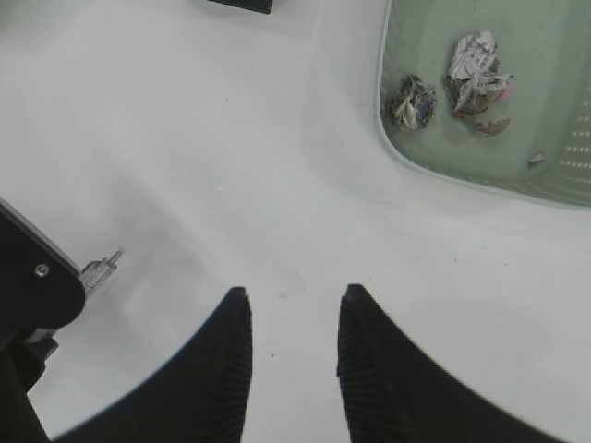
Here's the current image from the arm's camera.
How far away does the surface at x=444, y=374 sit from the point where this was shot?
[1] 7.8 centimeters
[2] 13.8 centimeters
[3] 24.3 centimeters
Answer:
[1]
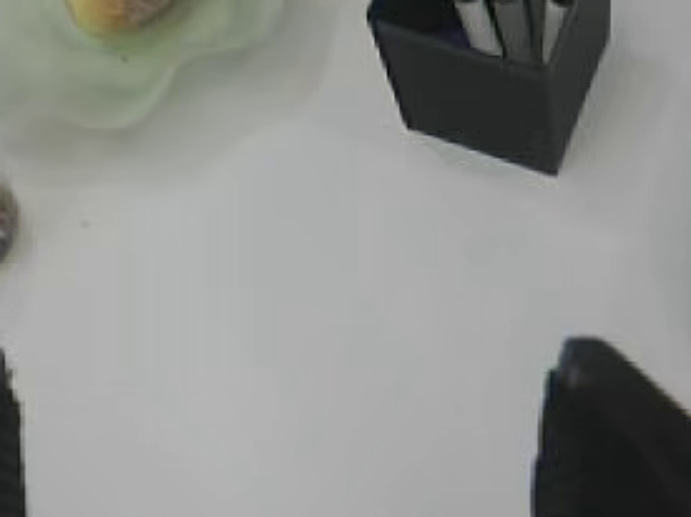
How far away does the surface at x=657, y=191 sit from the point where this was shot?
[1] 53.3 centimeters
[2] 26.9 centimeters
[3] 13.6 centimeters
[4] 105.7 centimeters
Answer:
[1]
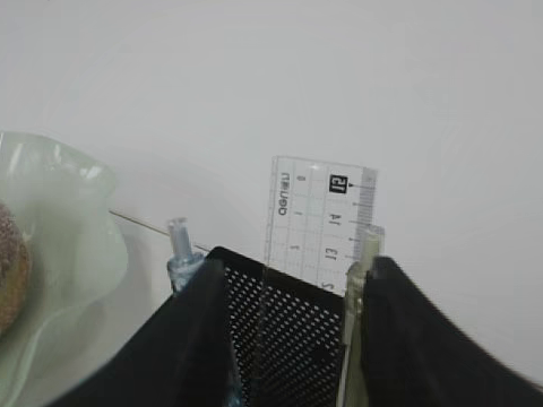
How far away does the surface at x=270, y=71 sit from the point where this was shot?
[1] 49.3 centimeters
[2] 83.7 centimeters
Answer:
[1]
